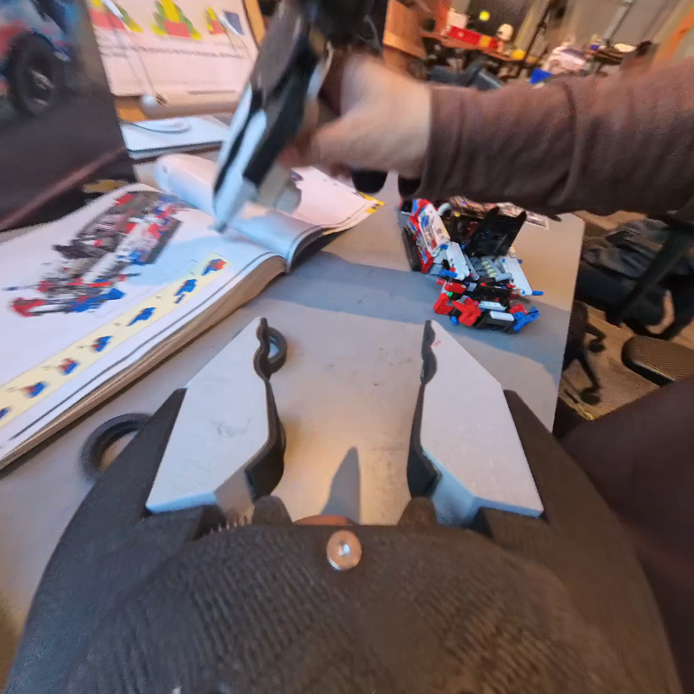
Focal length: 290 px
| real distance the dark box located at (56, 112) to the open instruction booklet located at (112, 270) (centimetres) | 14.8 |
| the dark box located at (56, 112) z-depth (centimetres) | 25.2 |
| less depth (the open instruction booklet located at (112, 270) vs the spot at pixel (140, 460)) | spot at pixel (140, 460) |
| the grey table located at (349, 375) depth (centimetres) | 24.6 |
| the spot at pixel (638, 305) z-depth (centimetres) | 92.3 |
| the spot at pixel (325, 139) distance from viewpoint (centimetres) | 21.9 |
